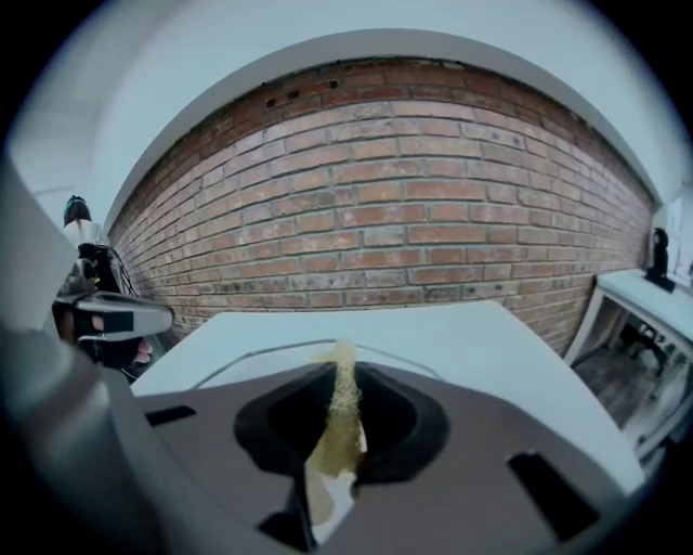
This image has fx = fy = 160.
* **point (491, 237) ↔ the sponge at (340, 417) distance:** 550 mm.
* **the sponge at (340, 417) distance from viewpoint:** 89 mm.
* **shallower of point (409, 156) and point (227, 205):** Point (409, 156).
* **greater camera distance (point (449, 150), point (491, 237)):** Point (491, 237).
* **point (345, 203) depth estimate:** 406 mm.
